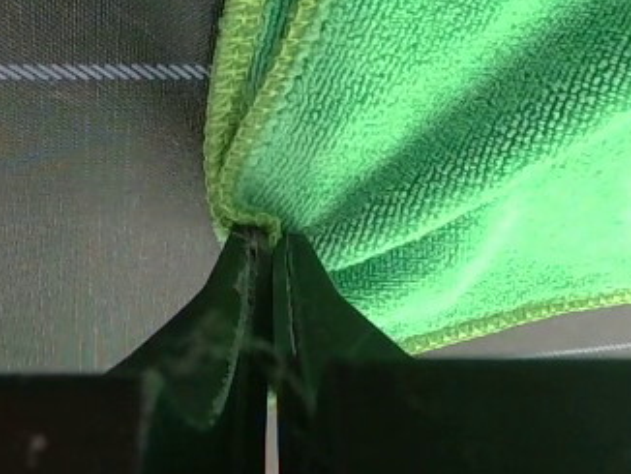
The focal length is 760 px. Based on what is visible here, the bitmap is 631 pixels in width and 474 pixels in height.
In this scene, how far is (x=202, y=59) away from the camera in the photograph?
0.120 metres

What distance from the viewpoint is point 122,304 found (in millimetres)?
166

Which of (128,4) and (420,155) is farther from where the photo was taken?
(420,155)

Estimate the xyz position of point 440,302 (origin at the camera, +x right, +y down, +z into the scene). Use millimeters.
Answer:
(28, 14, 174)

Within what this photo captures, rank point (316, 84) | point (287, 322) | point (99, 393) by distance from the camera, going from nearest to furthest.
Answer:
point (99, 393), point (287, 322), point (316, 84)

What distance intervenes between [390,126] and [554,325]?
0.116 m

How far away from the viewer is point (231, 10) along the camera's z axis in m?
0.111

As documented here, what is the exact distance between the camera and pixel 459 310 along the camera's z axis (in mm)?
181

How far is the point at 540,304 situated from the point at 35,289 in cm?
11.7

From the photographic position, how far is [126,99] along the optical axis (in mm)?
123

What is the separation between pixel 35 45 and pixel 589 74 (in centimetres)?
9.1

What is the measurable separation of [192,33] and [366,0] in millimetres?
27

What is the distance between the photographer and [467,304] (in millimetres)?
179

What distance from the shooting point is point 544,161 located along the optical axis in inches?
5.50

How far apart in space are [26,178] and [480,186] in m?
0.082

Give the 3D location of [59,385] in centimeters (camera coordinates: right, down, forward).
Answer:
(-1.2, 0.7, 3.5)

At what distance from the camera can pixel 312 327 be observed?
0.096 metres

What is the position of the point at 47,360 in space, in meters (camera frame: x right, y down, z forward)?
(-0.062, 0.028, 0.176)

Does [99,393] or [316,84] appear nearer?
[99,393]

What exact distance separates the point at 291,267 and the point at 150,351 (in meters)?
0.036

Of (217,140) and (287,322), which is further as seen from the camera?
(217,140)

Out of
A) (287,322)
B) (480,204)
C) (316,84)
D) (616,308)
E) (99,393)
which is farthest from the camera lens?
(616,308)

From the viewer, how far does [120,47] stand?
0.374 feet
